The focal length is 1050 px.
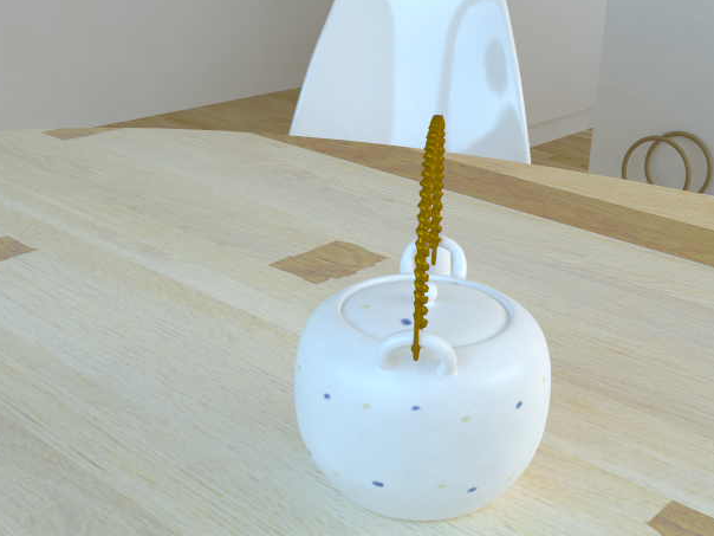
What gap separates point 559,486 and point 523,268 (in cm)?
35

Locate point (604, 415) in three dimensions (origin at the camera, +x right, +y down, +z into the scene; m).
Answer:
(0.17, 0.10, 0.69)

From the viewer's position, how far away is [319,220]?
1.04 m

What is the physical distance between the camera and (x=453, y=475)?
1.78 ft

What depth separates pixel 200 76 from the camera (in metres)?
4.46

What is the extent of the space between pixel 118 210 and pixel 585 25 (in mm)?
3330

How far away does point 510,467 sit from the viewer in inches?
22.0

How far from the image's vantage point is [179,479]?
0.62 meters

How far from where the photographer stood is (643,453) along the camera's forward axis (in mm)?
650

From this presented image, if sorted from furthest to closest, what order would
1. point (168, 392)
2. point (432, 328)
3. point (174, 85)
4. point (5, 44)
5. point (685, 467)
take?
point (174, 85)
point (5, 44)
point (168, 392)
point (685, 467)
point (432, 328)

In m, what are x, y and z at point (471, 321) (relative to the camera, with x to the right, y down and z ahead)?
(0.06, 0.03, 0.56)

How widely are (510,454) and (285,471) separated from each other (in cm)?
14

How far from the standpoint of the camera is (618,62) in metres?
2.45

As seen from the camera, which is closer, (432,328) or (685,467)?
(432,328)

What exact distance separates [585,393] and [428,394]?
23 cm

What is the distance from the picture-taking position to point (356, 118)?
5.74ft

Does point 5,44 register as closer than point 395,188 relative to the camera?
No

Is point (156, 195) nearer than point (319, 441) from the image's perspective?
No

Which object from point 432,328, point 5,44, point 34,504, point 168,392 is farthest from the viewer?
point 5,44

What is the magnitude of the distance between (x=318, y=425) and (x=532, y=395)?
4.5 inches

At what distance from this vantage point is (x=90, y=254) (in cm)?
94

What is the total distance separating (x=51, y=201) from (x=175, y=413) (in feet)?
1.50

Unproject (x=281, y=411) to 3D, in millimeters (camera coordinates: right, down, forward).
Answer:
(-49, 94, 690)
